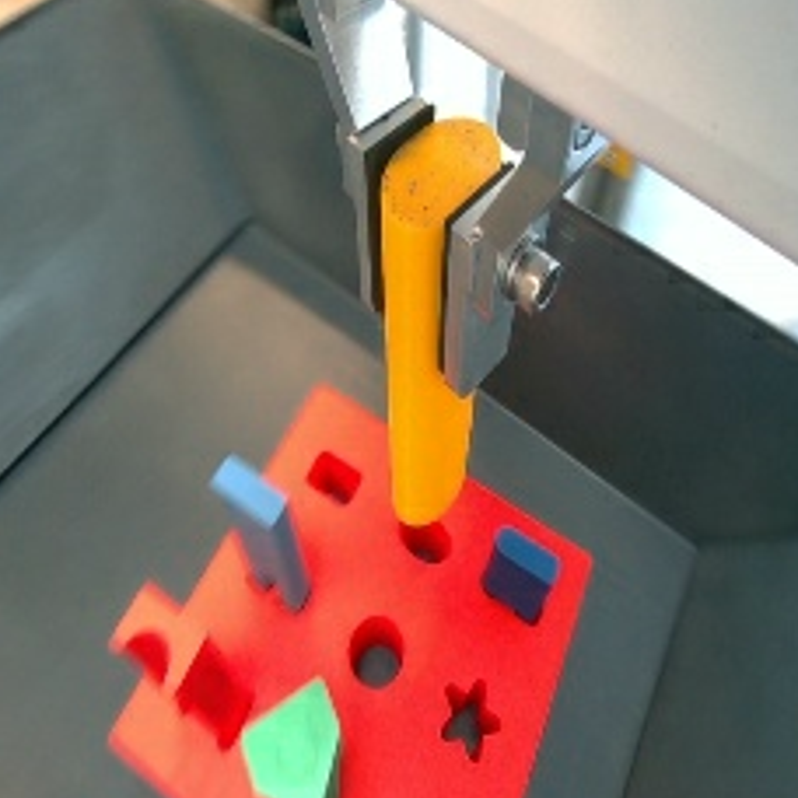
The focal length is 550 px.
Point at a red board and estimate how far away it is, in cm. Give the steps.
Pixel: (400, 771)
Edge pixels: (204, 577), (526, 775)
Size in pixels = sqrt((526 - 204)^2 + (775 - 577)^2) = 378 px
Real size: about 22.7 cm
Distance from the camera = focal length * real size / size in pixels = 550 * 22.7 / 378 = 33.0 cm
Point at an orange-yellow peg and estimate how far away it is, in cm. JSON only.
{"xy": [446, 162], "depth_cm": 12.7}
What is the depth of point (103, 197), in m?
0.482
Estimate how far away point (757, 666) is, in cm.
35.2
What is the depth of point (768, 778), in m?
0.311
